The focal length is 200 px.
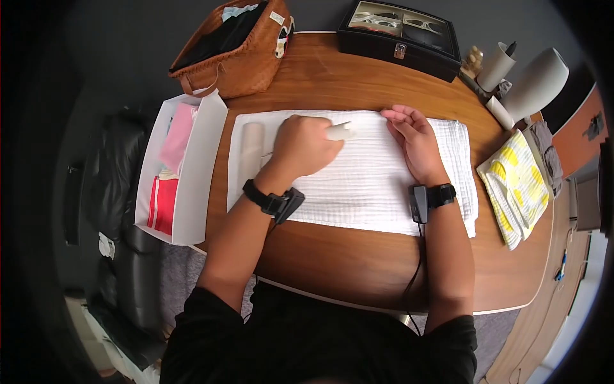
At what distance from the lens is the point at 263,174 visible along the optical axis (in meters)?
0.307

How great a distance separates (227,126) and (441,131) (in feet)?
1.750

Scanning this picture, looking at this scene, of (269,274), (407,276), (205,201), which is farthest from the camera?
(205,201)

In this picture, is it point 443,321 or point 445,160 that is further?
point 445,160

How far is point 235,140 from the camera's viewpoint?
42.4 cm

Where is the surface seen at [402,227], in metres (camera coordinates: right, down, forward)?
(0.171, 0.078, 0.346)

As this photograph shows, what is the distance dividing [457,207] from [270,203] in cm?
32.3

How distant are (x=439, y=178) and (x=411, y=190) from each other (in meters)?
0.059

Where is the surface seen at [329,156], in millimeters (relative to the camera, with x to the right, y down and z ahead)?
(24, -47, 297)

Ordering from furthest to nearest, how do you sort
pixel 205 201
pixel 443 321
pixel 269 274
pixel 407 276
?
1. pixel 205 201
2. pixel 269 274
3. pixel 407 276
4. pixel 443 321

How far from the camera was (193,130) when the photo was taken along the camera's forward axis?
37.2 centimetres

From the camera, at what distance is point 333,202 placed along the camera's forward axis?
0.373 metres

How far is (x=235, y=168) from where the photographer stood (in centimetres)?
40.0

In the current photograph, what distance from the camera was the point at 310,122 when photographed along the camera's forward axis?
11.06 inches

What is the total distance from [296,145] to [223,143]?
28.5 centimetres

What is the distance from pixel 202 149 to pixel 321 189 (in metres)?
0.296

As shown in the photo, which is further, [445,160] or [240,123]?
[240,123]

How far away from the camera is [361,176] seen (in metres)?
0.378

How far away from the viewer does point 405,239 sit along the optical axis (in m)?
0.356

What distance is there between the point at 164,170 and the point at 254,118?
0.295 m

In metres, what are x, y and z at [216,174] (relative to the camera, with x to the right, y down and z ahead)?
(-0.247, -0.033, 0.458)

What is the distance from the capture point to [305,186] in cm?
39.2

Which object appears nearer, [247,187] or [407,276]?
[247,187]
